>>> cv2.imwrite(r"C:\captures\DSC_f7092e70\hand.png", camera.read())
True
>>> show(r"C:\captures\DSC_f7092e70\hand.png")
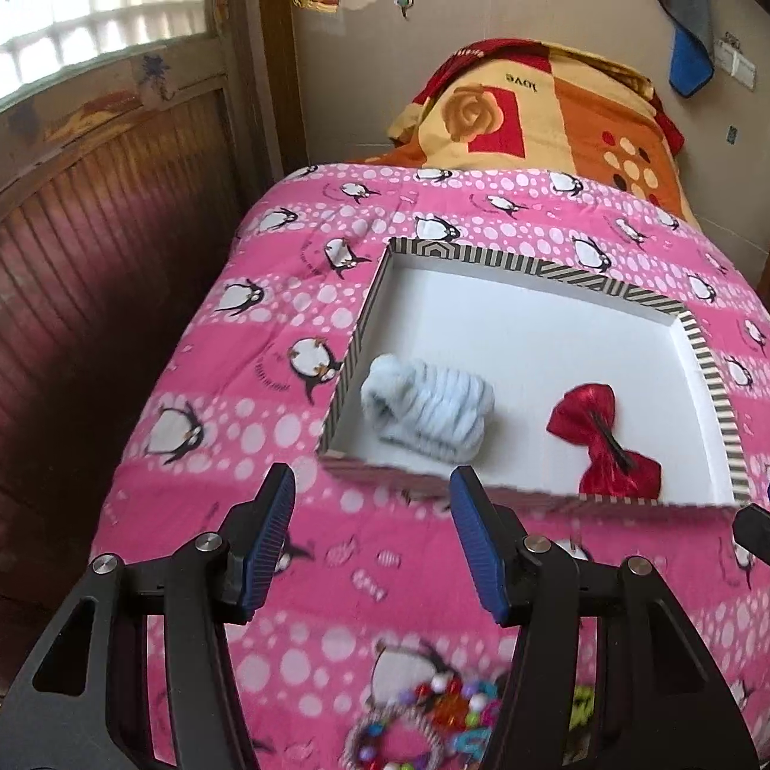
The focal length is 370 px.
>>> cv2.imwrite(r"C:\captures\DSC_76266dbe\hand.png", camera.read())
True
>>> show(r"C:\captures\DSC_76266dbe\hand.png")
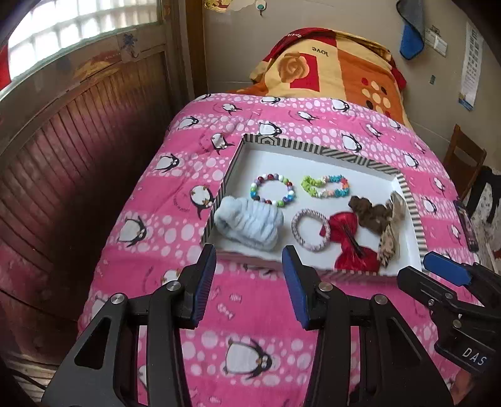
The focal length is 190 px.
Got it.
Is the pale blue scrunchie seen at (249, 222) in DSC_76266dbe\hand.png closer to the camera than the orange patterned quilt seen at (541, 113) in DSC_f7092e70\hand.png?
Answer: Yep
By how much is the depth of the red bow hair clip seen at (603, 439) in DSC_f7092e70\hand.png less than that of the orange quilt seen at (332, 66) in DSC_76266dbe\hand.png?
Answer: 239 millimeters
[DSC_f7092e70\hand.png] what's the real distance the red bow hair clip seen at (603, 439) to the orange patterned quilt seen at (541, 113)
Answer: Roughly 539 millimeters
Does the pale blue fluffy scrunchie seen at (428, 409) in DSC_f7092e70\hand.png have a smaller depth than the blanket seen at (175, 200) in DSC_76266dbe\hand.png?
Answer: Yep
